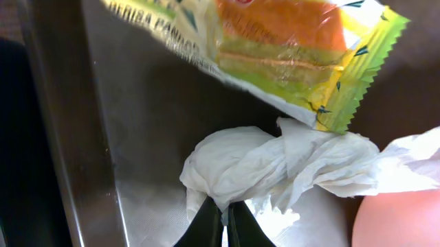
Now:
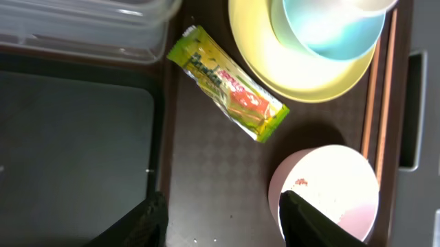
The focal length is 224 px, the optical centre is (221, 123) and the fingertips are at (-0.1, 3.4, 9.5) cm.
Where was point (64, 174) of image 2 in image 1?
out of view
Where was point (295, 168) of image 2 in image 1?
out of view
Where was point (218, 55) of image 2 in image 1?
out of view
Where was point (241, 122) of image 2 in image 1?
[259, 84]
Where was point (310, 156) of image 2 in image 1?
out of view
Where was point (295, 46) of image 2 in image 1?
out of view
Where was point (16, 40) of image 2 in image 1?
out of view
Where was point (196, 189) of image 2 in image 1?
out of view
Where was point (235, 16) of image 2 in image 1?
out of view
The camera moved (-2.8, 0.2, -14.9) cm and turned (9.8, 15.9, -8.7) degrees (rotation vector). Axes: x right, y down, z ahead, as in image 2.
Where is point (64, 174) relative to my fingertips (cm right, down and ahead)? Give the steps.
In image 1: out of view, so can't triangulate
Depth: about 20.4 cm
Right of the camera: about -14.5 cm
Down from the camera: about 4.7 cm
From the fingertips = (right, down, depth) - fingertips = (-14.5, 4.7, 20.4) - (-0.1, 3.4, 9.5) = (-14.4, 1.3, 10.9) cm
Is that point where the fingertips would close? no
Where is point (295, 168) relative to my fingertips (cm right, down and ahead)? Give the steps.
In image 1: out of view, so can't triangulate
Depth: about 21.9 cm
Right of the camera = (x - centre x) * depth / focal length = (295 - 221) * 21.9 / 224 = 7.2 cm
Down from the camera = (y - centre y) * depth / focal length = (168 - 123) * 21.9 / 224 = 4.4 cm
From the fingertips = (right, down, depth) - fingertips = (7.2, 4.4, 21.9) - (-0.1, 3.4, 9.5) = (7.3, 1.0, 12.4) cm
Is that point where the fingertips would close? no
